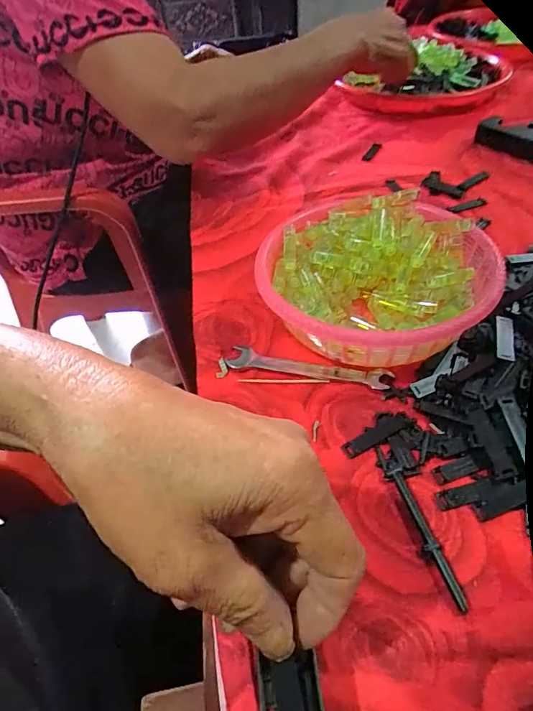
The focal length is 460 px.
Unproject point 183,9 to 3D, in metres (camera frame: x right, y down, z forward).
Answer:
(-0.362, -1.510, 1.993)

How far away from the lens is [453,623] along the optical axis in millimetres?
212

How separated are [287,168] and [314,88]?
0.087 metres

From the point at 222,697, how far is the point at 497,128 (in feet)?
2.003

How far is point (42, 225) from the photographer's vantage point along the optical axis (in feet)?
1.904

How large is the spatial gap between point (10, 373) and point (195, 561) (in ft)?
0.300

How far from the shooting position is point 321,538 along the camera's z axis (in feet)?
0.518

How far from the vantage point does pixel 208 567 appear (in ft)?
0.498

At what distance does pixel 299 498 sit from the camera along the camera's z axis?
15.4 cm

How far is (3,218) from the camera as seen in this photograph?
1.949ft

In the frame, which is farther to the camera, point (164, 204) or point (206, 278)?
point (164, 204)

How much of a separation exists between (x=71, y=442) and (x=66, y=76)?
0.493m

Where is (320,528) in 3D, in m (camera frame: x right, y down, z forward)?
(0.019, 0.060, 0.157)

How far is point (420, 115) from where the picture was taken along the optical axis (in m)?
0.625

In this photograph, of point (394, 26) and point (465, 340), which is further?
point (394, 26)

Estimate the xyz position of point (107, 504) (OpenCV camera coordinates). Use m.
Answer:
(-0.050, 0.047, 0.145)

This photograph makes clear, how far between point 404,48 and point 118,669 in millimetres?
679

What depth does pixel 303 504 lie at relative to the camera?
154mm

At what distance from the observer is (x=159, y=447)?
15.0 cm

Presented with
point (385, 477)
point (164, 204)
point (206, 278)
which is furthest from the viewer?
point (164, 204)

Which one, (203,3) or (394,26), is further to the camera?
(203,3)

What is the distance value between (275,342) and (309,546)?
0.200 m

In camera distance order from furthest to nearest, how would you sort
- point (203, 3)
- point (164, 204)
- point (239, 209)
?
point (203, 3)
point (164, 204)
point (239, 209)
